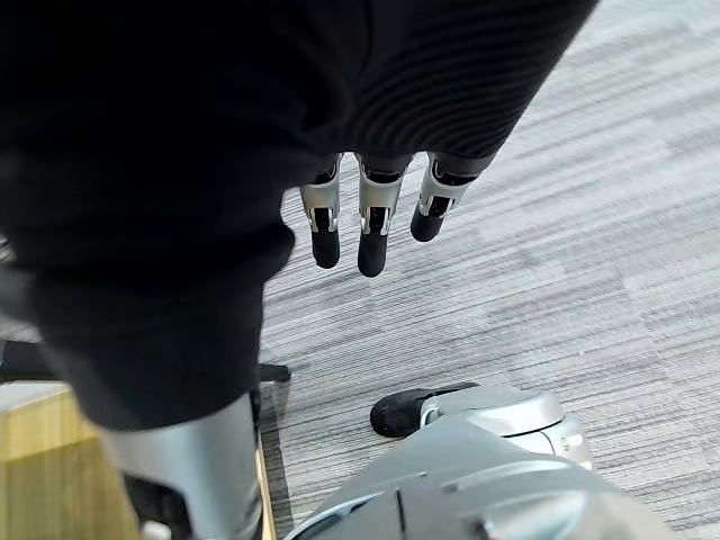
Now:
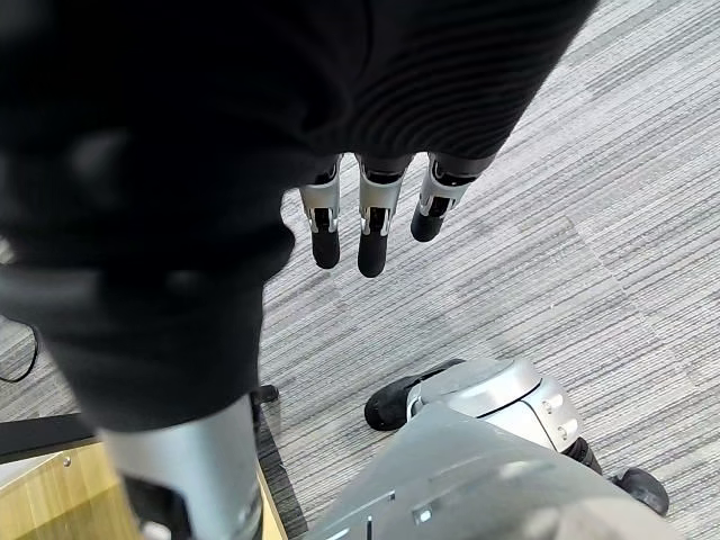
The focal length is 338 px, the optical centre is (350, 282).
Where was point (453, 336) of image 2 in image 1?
[475, 360]
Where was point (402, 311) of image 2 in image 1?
[428, 323]
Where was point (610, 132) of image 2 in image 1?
[678, 193]
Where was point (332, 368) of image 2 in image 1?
[347, 363]
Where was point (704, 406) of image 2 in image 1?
[712, 486]
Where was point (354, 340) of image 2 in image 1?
[376, 341]
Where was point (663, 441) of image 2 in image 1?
[662, 511]
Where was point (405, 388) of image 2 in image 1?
[417, 399]
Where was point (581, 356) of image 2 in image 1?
[599, 408]
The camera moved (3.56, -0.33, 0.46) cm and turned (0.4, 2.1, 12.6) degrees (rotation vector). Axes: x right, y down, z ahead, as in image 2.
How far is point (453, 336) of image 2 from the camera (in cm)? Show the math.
In image 1: (475, 360)
Lens distortion: small
Corrected for the turn = (475, 360) rotated by (-0.4, -2.1, -12.6) degrees = (475, 334)
Shift in x = 475 - 453 = 22 px
Pixels from centre = 475 - 350 = 125 px
Depth = (focal length × move right - pixels from centre × move ahead) / shift = (338 × 3.56 - 125 × 0.46) / 22 = (1203.28 - 57.5) / 22 = 1145.78 / 22 = 52.1 cm
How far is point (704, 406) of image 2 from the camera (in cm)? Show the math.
In image 1: (712, 486)
Lens distortion: too large to triangulate
Estimated depth ≈ 43.1 cm
